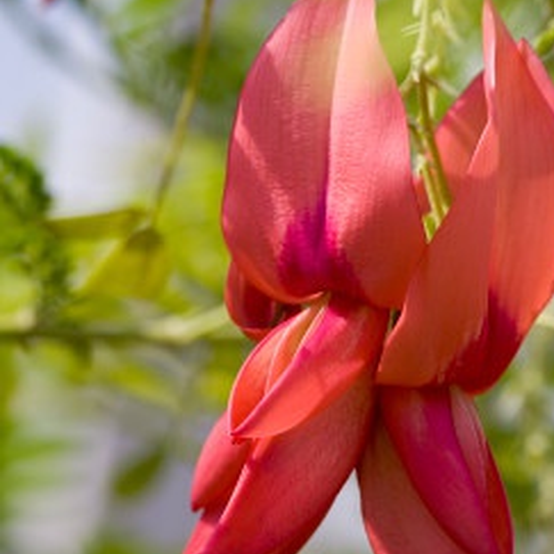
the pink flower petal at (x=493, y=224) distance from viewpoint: 288 mm
